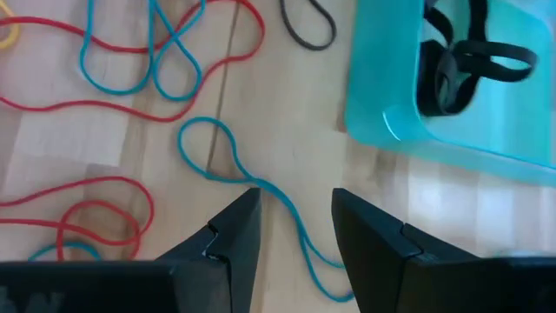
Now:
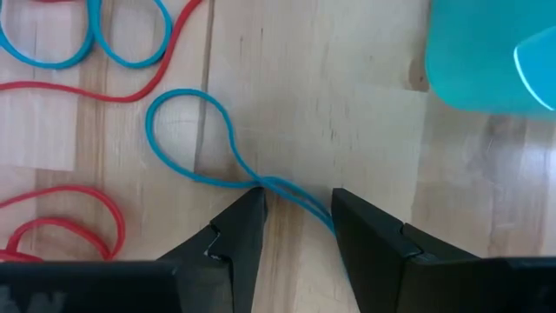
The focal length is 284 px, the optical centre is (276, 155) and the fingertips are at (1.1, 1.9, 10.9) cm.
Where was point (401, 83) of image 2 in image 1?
[332, 127]
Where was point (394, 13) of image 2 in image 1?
[328, 88]
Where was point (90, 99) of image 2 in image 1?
[138, 117]
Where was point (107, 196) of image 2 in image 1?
[142, 186]
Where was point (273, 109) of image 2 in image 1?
[259, 134]
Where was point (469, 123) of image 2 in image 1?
[367, 153]
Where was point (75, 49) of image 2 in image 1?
[133, 83]
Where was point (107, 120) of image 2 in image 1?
[148, 132]
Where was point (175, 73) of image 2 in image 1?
[198, 107]
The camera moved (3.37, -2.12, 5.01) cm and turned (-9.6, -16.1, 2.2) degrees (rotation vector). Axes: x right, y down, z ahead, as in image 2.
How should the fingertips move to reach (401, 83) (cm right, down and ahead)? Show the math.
Match in image 1: (332, 127)
Lens distortion: small
With the camera's turn undone = (332, 127) rotated by (9.6, 16.1, -2.2) degrees = (424, 68)
Disparity in x = 424 - 401 = 23 px
Pixels from centre = 424 - 276 = 148 px
Depth = (focal length * move right - pixels from centre * move ahead) / disparity = (284 * 3.37 - 148 * 5.01) / 23 = (957.08 - 741.48) / 23 = 215.6 / 23 = 9.4 cm
Right of the camera = (x - centre x) * depth / focal length = (401 - 276) * 9.4 / 284 = 4.1 cm
Down from the camera = (y - centre y) * depth / focal length = (83 - 155) * 9.4 / 284 = -2.4 cm
From the fingertips = (right, down, depth) - fingertips = (4.1, -2.4, 9.4) - (1.1, 1.9, 10.9) = (3.0, -4.3, -1.5) cm
Is that point where the fingertips would close? no
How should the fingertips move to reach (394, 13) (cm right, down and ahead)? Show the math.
Match in image 1: (328, 88)
Lens distortion: small
With the camera's turn undone = (328, 88) rotated by (9.6, 16.1, -2.2) degrees = (420, 21)
Disparity in x = 420 - 394 = 26 px
Pixels from centre = 420 - 276 = 144 px
Depth = (focal length * move right - pixels from centre * move ahead) / disparity = (284 * 3.37 - 144 * 5.01) / 26 = (957.08 - 721.44) / 26 = 235.64 / 26 = 9.1 cm
Right of the camera = (x - centre x) * depth / focal length = (394 - 276) * 9.1 / 284 = 3.8 cm
Down from the camera = (y - centre y) * depth / focal length = (13 - 155) * 9.1 / 284 = -4.5 cm
From the fingertips = (right, down, depth) - fingertips = (3.8, -4.5, 9.1) - (1.1, 1.9, 10.9) = (2.7, -6.4, -1.8) cm
Is that point where the fingertips would close? no
